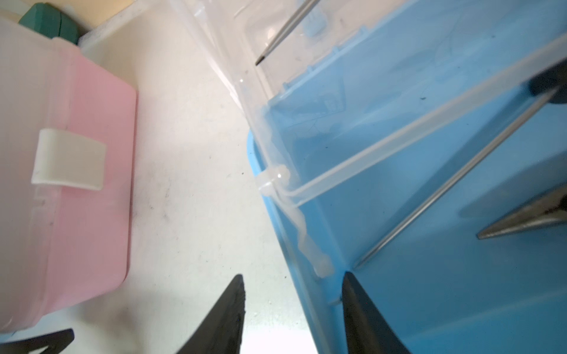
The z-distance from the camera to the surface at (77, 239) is 18.7 centimeters.
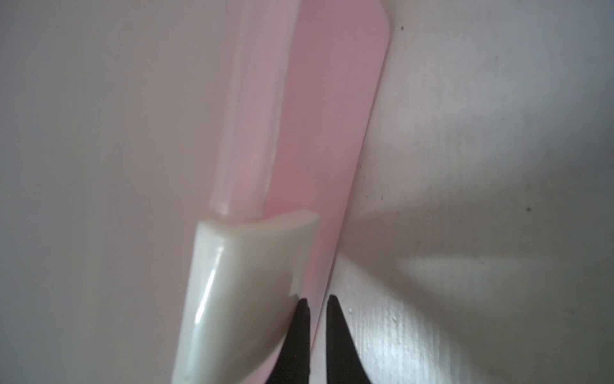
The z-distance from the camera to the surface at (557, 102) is 7.3 centimeters.
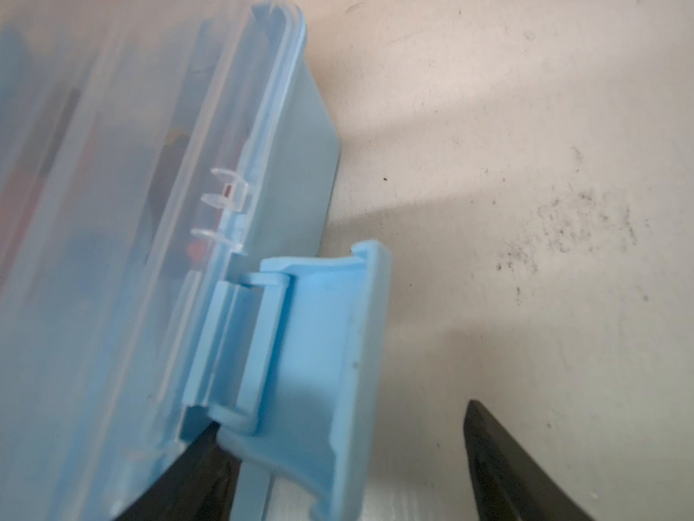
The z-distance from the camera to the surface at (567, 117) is 15.0 centimeters.
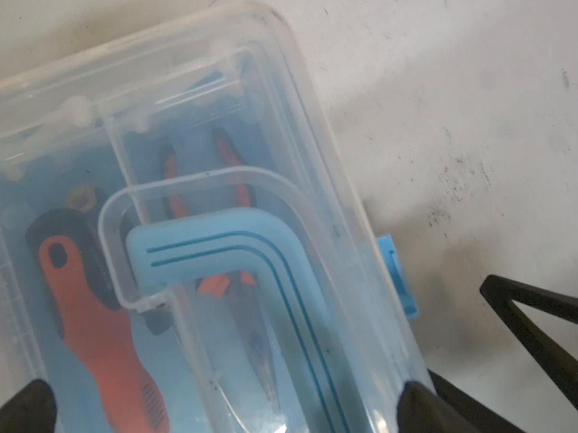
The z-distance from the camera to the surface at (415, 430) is 9.6 centimeters.
